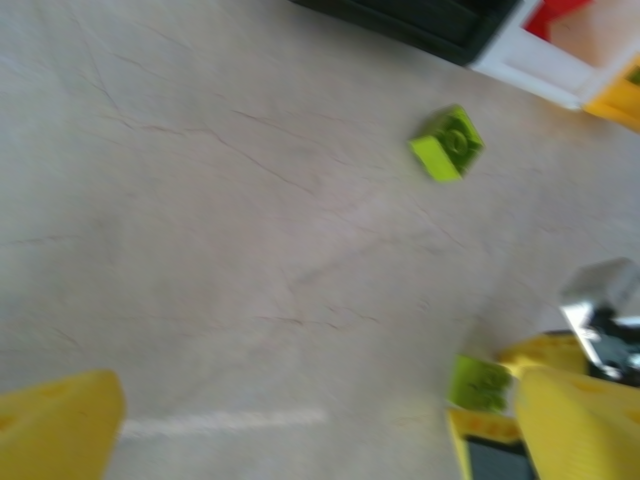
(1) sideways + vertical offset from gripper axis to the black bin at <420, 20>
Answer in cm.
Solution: Right: 5.4cm and up: 8.6cm.
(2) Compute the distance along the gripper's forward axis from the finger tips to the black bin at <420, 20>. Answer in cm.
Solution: 16.0cm.
